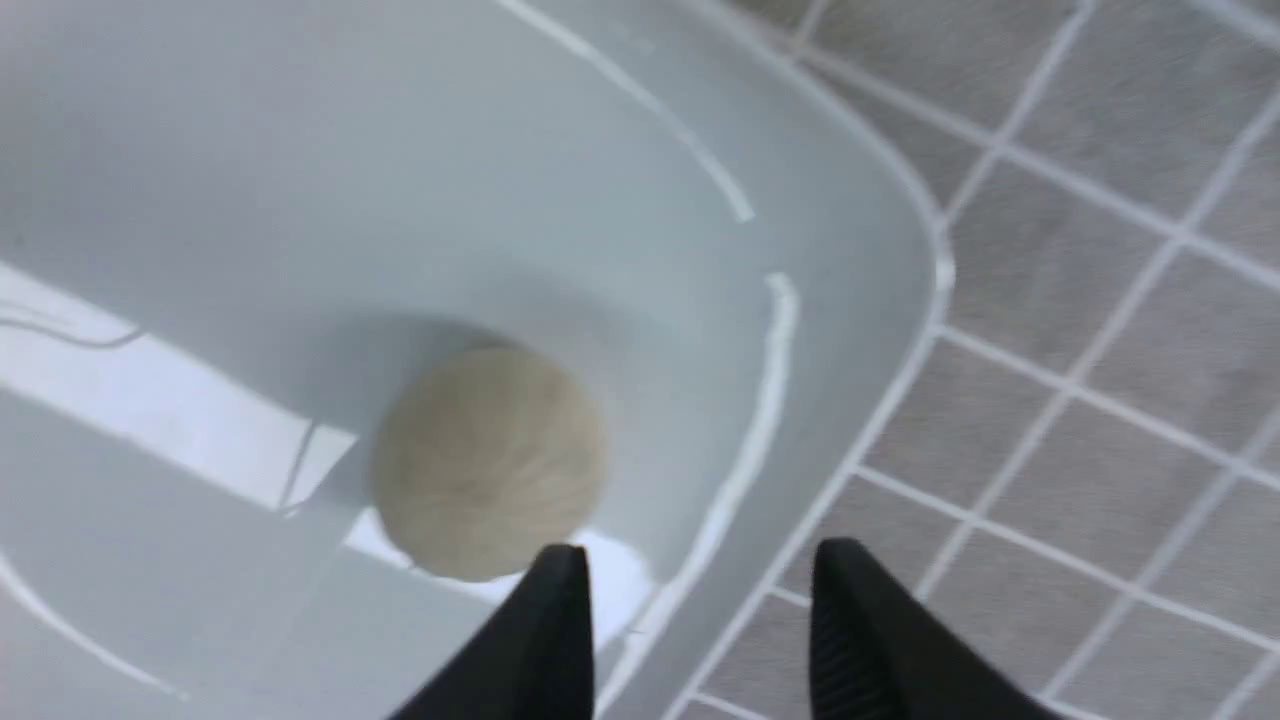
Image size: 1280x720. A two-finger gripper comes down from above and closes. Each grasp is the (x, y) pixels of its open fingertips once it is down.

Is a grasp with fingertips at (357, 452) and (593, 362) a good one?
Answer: Yes

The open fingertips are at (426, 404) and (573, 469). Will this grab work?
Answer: No

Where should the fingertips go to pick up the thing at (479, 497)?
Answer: [[353, 375], [641, 496]]

